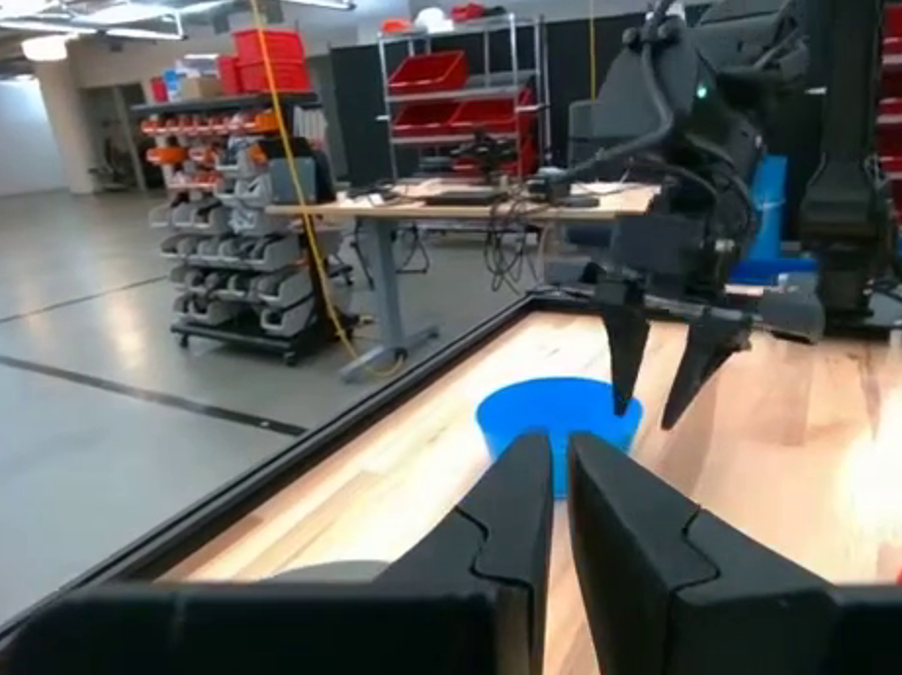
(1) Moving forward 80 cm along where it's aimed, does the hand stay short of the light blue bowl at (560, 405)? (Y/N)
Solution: N.
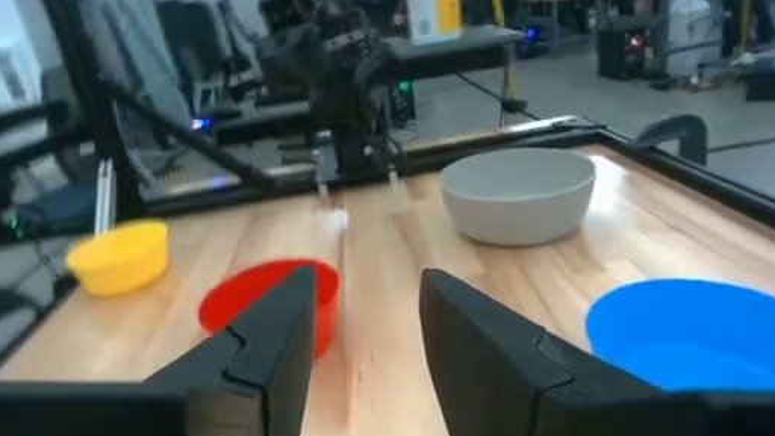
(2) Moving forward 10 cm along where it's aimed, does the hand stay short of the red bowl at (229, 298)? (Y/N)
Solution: Y.
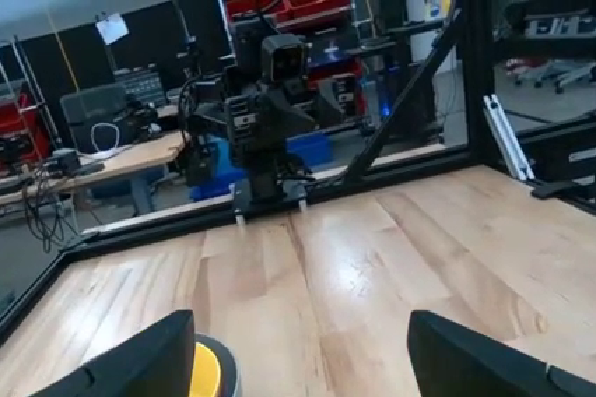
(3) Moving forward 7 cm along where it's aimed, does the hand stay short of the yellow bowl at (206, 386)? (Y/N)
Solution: Y.
